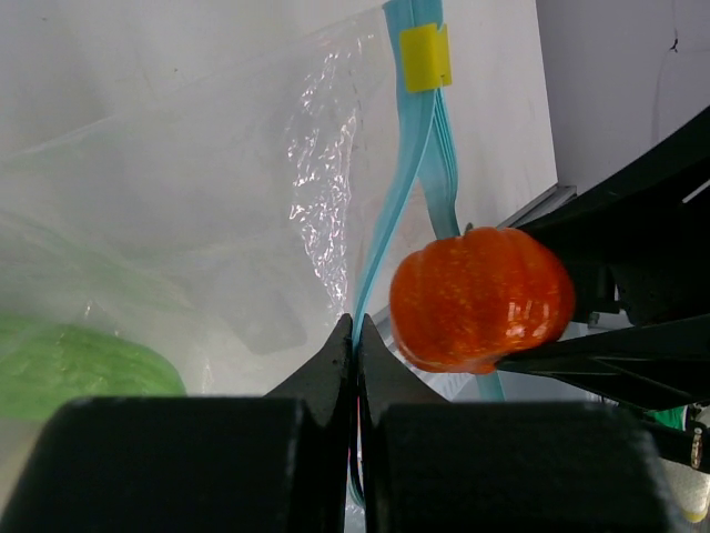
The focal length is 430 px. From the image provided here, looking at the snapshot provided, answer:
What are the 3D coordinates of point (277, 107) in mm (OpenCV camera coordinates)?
(-62, -124, 329)

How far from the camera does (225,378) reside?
0.312 metres

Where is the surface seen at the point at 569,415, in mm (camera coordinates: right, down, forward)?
(16, 11, 34)

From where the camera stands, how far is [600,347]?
176 millimetres

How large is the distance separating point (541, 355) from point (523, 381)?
52.5 centimetres

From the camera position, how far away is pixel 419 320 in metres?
0.183

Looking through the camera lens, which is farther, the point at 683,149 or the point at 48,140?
the point at 48,140

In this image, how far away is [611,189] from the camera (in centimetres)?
19.5

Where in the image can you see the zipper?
(405, 167)

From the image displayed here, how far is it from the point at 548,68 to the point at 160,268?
710 mm

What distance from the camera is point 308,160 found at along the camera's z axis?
353mm

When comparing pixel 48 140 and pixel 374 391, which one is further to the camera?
pixel 48 140

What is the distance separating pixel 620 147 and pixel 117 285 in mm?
754

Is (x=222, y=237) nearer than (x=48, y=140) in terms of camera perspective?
No

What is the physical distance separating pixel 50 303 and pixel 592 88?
2.547 feet

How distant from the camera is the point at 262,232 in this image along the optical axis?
0.332 meters

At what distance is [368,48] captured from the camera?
15.42 inches

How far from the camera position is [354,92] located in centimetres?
38.4
